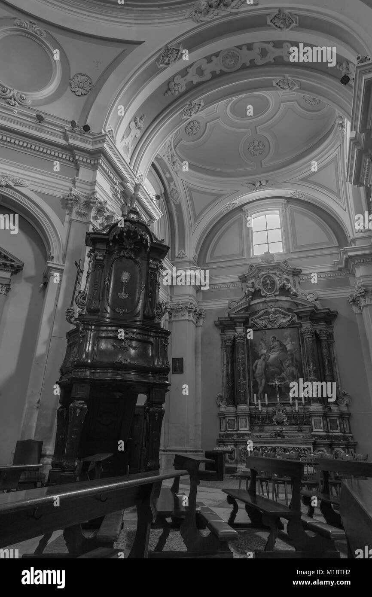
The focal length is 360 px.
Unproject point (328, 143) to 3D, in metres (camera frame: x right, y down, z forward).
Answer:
(4.65, -5.06, 11.76)

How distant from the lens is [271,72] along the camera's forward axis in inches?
327

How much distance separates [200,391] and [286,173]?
8177 mm

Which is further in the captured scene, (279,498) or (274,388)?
(274,388)

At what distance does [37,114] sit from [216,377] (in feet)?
28.5

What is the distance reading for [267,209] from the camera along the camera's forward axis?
1346 cm

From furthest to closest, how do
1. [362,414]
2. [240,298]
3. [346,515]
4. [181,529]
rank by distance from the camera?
[240,298], [362,414], [181,529], [346,515]

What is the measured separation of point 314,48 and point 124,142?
439 centimetres

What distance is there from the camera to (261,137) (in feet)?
40.9

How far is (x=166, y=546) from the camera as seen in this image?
3.03 m

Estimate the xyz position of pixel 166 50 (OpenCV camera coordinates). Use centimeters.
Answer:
(-40, -523, 760)

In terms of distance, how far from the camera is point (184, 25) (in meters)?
7.61

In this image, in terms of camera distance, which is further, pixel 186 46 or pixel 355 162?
pixel 186 46

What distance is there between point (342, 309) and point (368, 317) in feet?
3.81

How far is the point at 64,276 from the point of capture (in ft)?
19.7

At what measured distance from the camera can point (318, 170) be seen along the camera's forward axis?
12273mm

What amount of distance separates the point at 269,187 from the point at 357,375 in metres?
7.07

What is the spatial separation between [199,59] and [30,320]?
6.62 metres

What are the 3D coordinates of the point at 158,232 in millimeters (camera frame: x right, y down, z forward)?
(-938, -2246, 12188)

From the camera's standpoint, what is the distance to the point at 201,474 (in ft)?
23.8

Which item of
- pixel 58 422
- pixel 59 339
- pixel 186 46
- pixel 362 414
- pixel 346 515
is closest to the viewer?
pixel 346 515

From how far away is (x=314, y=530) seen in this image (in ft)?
8.20
